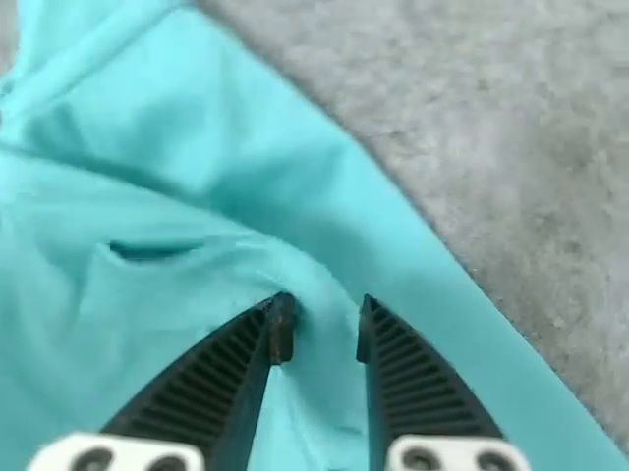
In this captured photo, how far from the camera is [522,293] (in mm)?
164

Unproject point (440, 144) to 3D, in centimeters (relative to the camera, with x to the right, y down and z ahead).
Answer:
(4.1, -3.2, 15.6)

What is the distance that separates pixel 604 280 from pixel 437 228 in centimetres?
6.7

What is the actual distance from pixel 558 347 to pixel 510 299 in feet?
0.090

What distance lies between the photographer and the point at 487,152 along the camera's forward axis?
157mm

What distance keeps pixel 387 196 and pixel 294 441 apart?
89mm

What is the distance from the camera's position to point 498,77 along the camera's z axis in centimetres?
15.4

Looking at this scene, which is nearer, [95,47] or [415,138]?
[95,47]

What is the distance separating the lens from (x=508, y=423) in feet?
0.517

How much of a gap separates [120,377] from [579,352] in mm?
166

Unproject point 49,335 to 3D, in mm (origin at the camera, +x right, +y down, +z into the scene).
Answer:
(-89, 32, 144)

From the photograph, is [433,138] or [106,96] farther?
[433,138]

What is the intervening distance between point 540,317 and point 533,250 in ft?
0.084

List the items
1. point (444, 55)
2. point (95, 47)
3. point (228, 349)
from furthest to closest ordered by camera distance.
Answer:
point (444, 55) > point (95, 47) > point (228, 349)

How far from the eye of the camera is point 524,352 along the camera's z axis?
0.510 ft

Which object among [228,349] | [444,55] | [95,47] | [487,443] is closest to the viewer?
[487,443]

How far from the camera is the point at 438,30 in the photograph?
15.1 centimetres

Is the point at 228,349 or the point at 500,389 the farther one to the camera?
the point at 500,389

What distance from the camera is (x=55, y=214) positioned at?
135 millimetres

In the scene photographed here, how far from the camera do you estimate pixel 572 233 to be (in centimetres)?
16.3

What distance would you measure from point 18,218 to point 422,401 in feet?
0.415

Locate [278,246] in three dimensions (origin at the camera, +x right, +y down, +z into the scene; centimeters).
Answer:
(-1.4, 0.3, 13.9)

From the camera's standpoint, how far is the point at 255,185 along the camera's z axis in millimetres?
141
